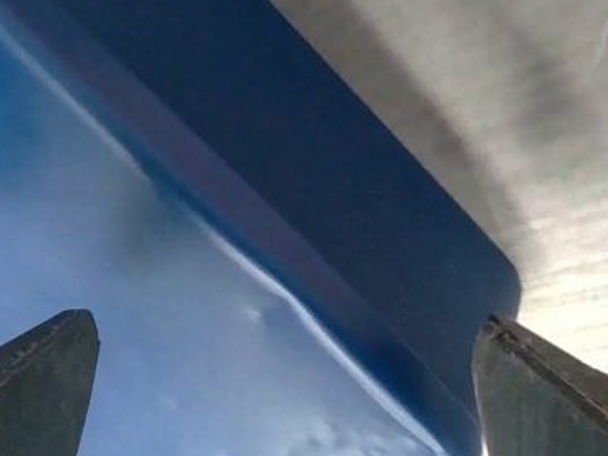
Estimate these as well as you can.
Is pixel column 436, row 176 in front of pixel column 58, row 203, as seen from the camera? Answer: no
Does pixel column 478, row 213 lie farther from the camera than pixel column 419, row 21? Answer: yes
From the camera, how far is pixel column 264, row 411? Answer: 16.5 cm from the camera.
What distance separates pixel column 235, row 10 from the camera? Answer: I'd say 16.4 cm.
